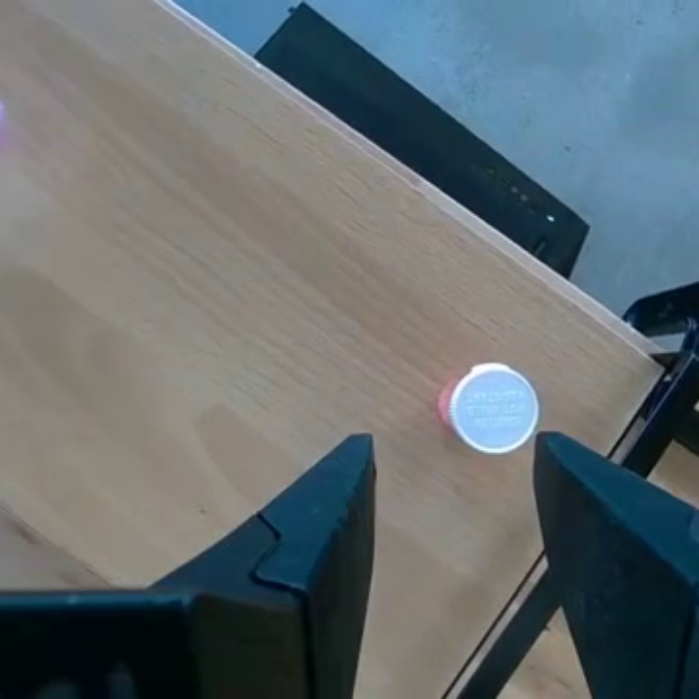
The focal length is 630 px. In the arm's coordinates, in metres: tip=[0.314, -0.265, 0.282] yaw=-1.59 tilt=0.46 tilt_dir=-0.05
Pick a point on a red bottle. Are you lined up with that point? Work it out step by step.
Red bottle: at (494, 410)
Spot straight below the gripper: (425, 433)
Gap right in the picture ≈ 0.018 m
Gap up in the picture ≈ 0.008 m
Picture right, in the arm's axes = (cos(yaw), sin(yaw)) = (cos(-1.59), sin(-1.59)) = (-0.019, -1.000)
Picture up, in the arm's axes = (-sin(yaw), cos(yaw)) = (1.000, -0.019)
Move = gap right * picture right + gap up * picture up = 0.018 * (-0.019, -1.000) + 0.008 * (1.000, -0.019) = (0.008, -0.018) m
Target = tip + move = (0.314, -0.265) + (0.008, -0.018) = (0.322, -0.283) m
Length of the move = sqrt(0.008^2 + (-0.018)^2) = 0.01970 m
Lined up (within 0.02 m)? 0.01970 < 0.02, so yes
